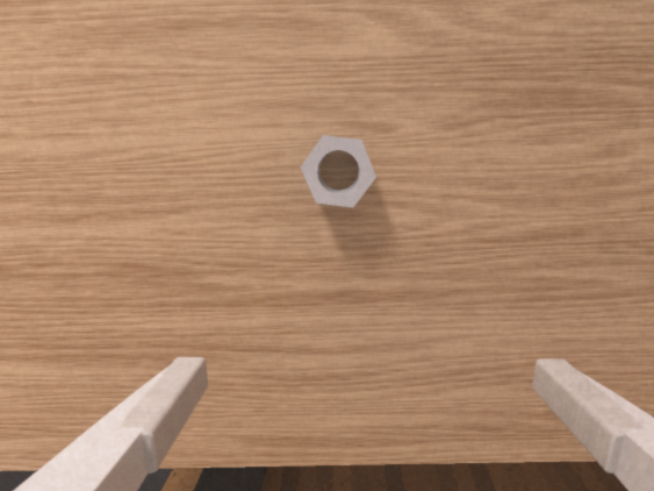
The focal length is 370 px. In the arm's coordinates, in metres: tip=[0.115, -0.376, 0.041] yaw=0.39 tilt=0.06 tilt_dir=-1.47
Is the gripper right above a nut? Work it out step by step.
Nut: at (315, 182)
Going straight down, the gripper lands at: (359, 267)
Error right in the image: about -0.023 m
Error up in the image: about 0.049 m
Image right, in the arm's axes = (cos(yaw), sin(yaw)) = (cos(0.39), sin(0.39)) = (0.925, 0.380)
Image up, in the arm's axes = (-sin(yaw), cos(yaw)) = (-0.380, 0.925)
Move = error right * image right + error up * image up = -0.023 * (0.925, 0.380) + 0.049 * (-0.380, 0.925) = (-0.040, 0.037) m
New position = tip + move = (0.115, -0.376) + (-0.040, 0.037) = (0.075, -0.339) m
Length of the move = sqrt((-0.040)^2 + 0.037^2) = 0.054 m
Lined up (within 0.02 m)? 0.054 >= 0.02, so no
